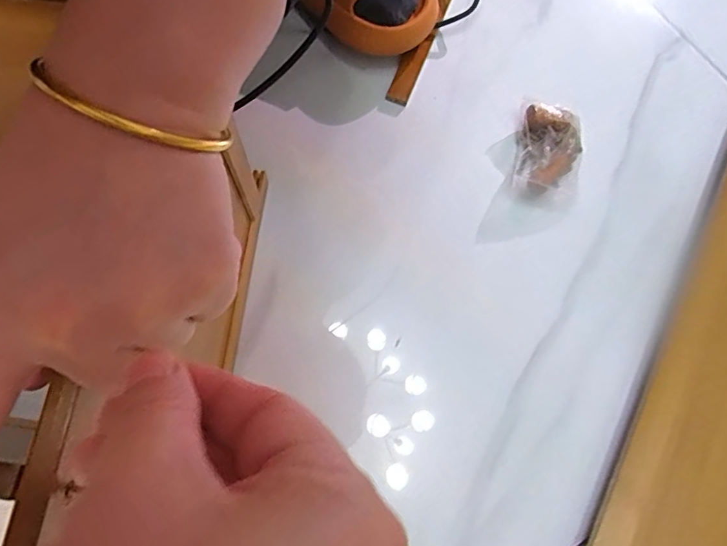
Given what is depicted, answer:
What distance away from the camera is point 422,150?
45.4 cm

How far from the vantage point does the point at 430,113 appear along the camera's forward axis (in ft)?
1.51

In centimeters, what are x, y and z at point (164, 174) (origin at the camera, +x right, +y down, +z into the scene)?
(-5.7, -2.8, 14.2)

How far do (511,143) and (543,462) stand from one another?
26.0 centimetres

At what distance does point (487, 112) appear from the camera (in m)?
0.46

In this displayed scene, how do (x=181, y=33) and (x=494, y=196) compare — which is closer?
(x=181, y=33)

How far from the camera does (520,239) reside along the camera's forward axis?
432 mm

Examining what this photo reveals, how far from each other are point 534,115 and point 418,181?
116 millimetres

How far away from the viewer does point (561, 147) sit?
436mm

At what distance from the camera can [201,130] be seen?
151 mm

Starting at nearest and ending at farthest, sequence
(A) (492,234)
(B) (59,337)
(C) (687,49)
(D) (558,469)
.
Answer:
1. (B) (59,337)
2. (D) (558,469)
3. (A) (492,234)
4. (C) (687,49)

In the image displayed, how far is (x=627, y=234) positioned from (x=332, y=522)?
0.39m

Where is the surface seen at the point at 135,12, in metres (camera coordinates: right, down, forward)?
(-0.064, -0.073, 0.136)

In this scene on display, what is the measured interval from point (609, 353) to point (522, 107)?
217 mm

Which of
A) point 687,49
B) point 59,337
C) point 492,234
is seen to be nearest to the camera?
point 59,337

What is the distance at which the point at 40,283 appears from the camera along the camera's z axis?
5.09 inches

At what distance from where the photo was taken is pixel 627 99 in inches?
18.14

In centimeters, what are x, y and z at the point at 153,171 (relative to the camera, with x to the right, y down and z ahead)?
(-5.9, -2.9, 14.0)

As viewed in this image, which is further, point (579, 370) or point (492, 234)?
point (492, 234)

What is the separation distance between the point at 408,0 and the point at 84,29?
368mm

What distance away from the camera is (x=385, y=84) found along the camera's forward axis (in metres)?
0.46

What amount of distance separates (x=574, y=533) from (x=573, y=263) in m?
0.19

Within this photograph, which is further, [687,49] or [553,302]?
[687,49]
